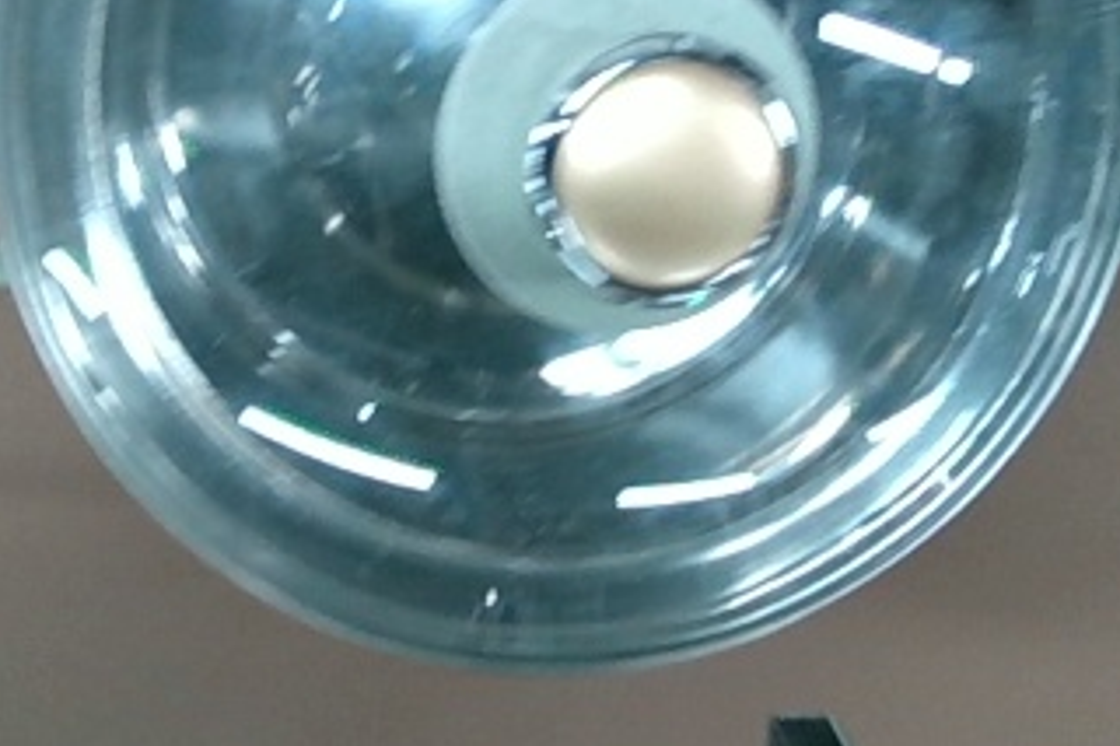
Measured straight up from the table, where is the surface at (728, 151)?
18.9cm
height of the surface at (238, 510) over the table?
12.5cm
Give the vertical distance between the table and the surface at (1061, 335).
13.4cm
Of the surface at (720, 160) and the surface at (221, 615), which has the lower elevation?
the surface at (221, 615)
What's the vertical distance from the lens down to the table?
40.2cm
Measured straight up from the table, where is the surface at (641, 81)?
18.7cm
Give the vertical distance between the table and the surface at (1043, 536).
0.0cm
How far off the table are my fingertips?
25.4cm
